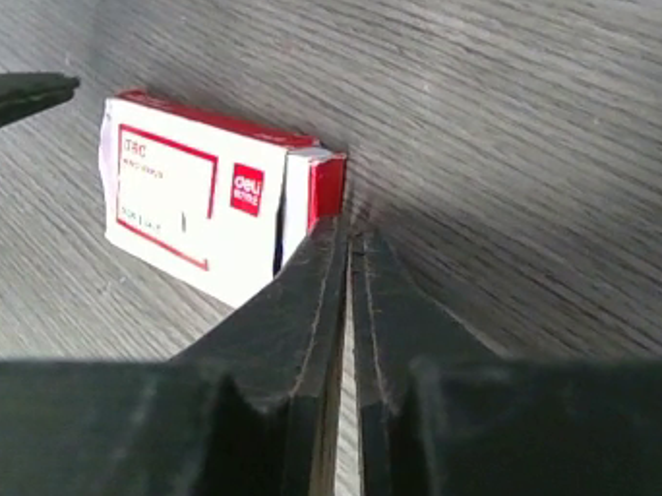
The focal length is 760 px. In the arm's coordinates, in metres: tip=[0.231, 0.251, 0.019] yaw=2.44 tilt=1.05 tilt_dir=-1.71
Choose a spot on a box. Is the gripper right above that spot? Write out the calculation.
Box: pixel (213, 196)
Going straight down, the gripper lands at: (346, 238)
Offset right in the picture ≈ -0.035 m
Offset up in the picture ≈ 0.006 m
Picture right, in the arm's axes = (cos(yaw), sin(yaw)) = (cos(2.44), sin(2.44)) = (-0.764, 0.645)
Picture up, in the arm's axes = (-sin(yaw), cos(yaw)) = (-0.645, -0.764)
Move = offset right × picture right + offset up × picture up = -0.035 × (-0.764, 0.645) + 0.006 × (-0.645, -0.764) = (0.023, -0.027) m
New position = tip + move = (0.231, 0.251) + (0.023, -0.027) = (0.254, 0.224) m
Length of the move = √(0.023² + (-0.027)²) = 0.035 m
Lined up (within 0.02 m)? 0.035 ≥ 0.02, so no
